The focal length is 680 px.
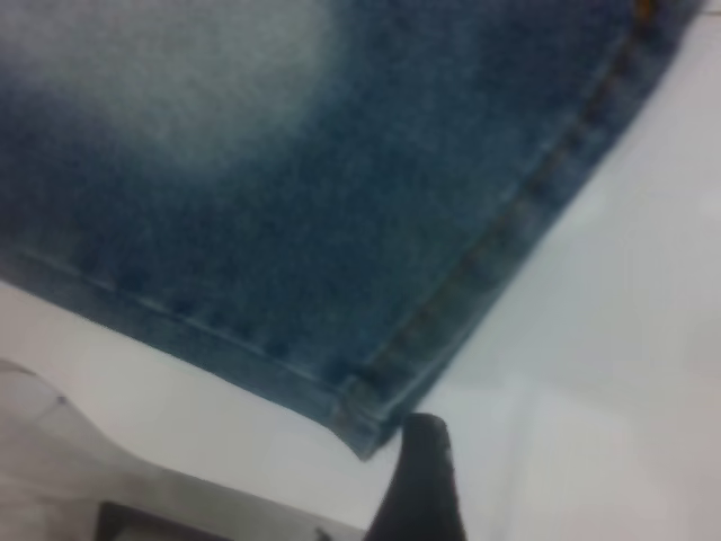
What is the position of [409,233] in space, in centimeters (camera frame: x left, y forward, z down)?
(-1.7, 21.6, -1.3)

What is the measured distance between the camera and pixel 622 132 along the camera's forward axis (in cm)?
19.9

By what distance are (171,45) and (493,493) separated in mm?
181

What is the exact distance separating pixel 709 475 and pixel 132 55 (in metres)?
0.227

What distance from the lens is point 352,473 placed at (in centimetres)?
24.5

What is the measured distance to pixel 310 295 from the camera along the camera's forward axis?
22.7 cm

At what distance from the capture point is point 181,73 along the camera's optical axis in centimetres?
21.2

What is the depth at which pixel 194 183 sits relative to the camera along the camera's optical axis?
0.726ft

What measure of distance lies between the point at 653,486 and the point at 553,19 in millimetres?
152

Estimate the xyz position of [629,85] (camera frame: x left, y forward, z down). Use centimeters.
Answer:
(-7.7, 19.5, -5.4)

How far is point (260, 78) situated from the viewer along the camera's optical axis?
0.685 feet

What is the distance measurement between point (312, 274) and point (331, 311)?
0.014 metres

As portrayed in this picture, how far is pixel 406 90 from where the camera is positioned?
0.204 m

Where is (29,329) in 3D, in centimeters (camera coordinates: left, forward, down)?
(11.6, 24.7, 1.9)

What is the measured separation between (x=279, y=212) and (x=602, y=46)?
106 mm

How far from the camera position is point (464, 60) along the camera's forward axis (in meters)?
0.199

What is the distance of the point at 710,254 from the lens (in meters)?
0.205

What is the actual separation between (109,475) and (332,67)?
0.171 meters
